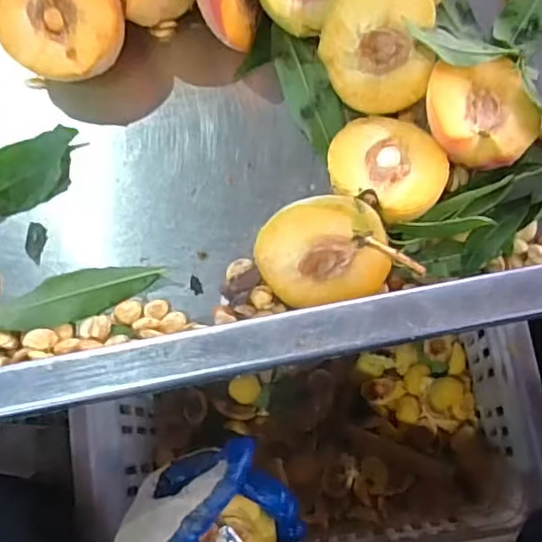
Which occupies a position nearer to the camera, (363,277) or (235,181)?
(363,277)

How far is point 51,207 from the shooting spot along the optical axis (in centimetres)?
34.9

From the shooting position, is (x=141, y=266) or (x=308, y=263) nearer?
(x=308, y=263)

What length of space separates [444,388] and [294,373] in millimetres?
153

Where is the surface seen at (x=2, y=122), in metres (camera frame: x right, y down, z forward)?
(-0.152, -0.082, 0.364)

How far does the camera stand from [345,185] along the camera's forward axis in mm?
291

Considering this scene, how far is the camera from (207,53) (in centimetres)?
37.2

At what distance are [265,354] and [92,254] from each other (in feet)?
0.440

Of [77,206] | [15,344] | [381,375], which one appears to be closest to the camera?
[15,344]

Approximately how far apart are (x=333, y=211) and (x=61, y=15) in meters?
0.187

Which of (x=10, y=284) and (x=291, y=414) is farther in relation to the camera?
(x=291, y=414)

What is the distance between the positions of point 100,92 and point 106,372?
0.180 meters

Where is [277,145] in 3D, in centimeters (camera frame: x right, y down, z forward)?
(0.5, -7.1, 34.3)

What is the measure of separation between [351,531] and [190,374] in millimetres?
316

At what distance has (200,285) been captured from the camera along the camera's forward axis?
0.325 m

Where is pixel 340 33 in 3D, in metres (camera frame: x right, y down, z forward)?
(0.039, -0.124, 0.321)

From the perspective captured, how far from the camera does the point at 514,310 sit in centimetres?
24.9

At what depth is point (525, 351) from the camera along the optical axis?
1.354ft

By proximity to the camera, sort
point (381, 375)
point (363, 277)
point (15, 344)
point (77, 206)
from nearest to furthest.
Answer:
point (363, 277) < point (15, 344) < point (77, 206) < point (381, 375)

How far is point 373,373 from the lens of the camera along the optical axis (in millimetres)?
563

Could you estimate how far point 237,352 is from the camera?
0.260 m

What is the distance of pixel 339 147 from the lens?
0.304 m

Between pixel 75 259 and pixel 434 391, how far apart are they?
348mm
